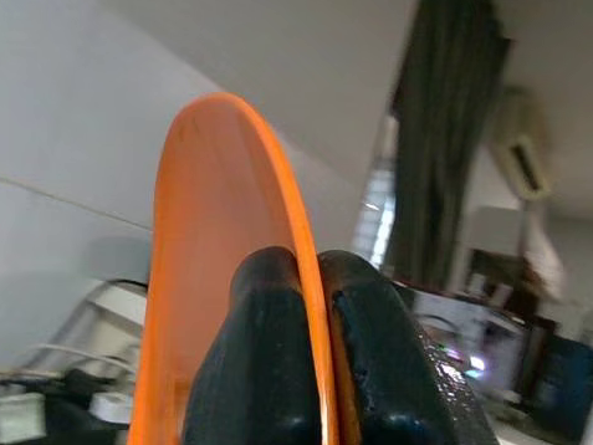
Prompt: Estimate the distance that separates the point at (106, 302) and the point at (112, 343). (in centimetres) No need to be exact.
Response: 6 cm.

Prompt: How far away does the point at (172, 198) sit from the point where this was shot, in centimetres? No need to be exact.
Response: 18 cm.

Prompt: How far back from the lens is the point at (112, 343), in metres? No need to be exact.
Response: 0.70 m.

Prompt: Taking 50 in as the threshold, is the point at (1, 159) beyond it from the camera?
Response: No.

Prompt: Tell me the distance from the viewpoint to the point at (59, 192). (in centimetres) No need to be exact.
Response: 66 cm.

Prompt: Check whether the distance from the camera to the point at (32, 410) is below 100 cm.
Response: Yes.

